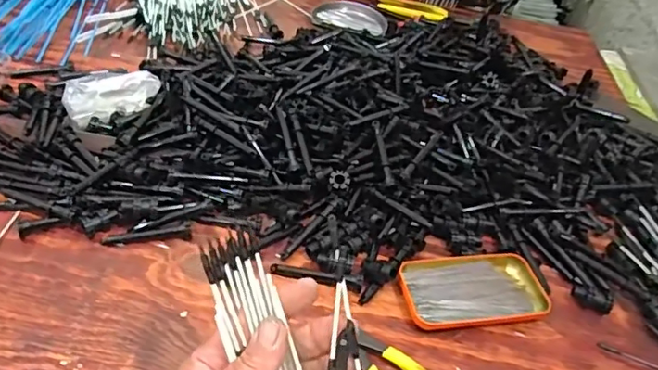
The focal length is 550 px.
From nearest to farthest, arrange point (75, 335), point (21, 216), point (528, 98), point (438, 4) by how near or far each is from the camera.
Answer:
point (75, 335), point (21, 216), point (528, 98), point (438, 4)

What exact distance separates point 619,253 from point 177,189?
505 mm

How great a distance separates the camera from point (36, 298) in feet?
1.651

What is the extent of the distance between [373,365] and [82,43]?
62.3 centimetres

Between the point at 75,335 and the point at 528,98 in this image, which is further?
the point at 528,98

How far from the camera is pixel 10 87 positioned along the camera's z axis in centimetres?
68.8

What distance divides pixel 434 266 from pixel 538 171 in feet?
0.719

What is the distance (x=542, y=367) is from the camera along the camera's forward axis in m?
0.545

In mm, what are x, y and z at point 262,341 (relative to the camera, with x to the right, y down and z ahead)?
(-38, 89, 312)

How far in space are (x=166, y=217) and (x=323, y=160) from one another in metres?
0.195

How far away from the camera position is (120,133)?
0.632 meters

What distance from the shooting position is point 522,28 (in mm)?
1079

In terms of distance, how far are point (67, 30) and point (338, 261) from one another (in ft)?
1.867

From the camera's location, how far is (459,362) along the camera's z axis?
1.762ft

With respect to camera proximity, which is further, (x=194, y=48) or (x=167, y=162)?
(x=194, y=48)

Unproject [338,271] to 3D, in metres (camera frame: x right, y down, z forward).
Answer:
(0.009, 0.089, 0.572)

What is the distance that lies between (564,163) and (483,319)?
0.265 metres

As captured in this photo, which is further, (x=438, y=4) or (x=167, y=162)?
(x=438, y=4)

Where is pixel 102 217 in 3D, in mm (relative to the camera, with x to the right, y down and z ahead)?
(-242, 35, 564)

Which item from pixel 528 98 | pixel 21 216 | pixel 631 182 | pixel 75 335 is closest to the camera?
pixel 75 335

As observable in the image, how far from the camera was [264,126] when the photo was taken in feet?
2.173

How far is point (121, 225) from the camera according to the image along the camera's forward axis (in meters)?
0.566

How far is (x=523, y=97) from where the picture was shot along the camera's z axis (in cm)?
79.0
